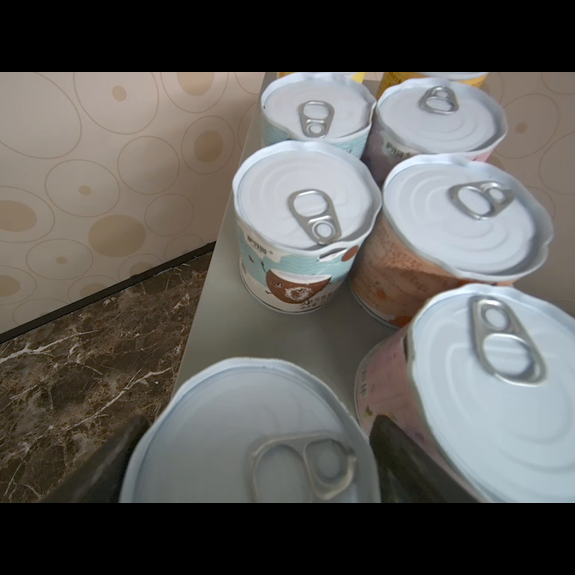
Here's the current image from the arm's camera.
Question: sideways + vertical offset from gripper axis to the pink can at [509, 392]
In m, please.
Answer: Right by 0.086 meters, up by 0.020 meters

